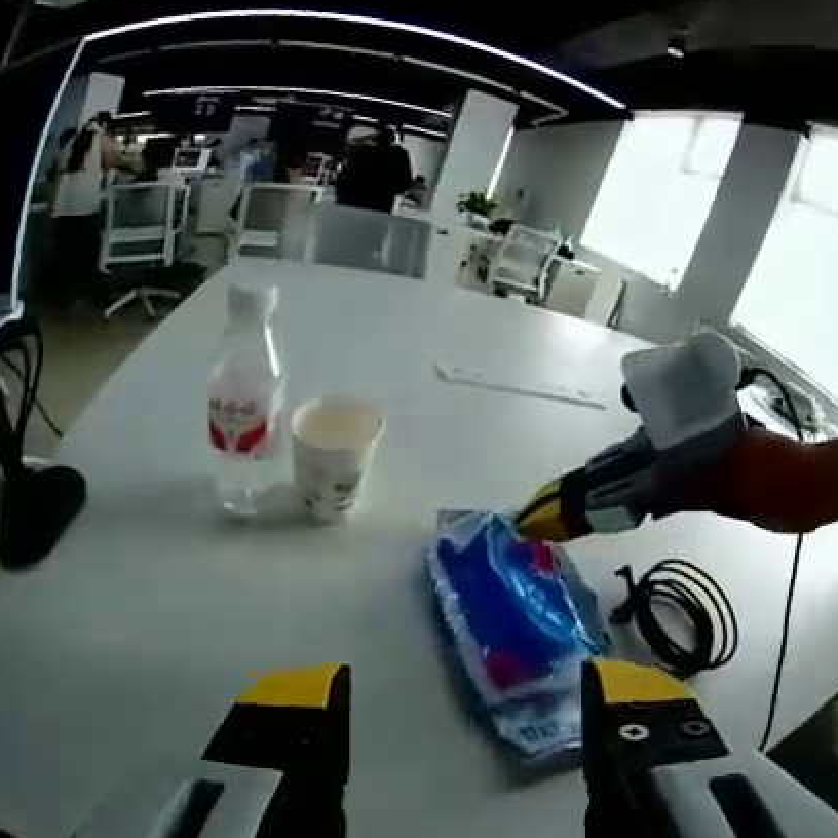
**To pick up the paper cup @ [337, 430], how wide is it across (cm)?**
around 5.4 centimetres

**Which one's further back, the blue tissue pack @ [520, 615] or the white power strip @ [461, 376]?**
the white power strip

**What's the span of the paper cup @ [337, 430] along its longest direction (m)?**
around 0.095 metres

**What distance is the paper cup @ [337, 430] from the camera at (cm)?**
around 33.1 centimetres

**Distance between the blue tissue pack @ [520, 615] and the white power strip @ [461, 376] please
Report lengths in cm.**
around 42.4 centimetres

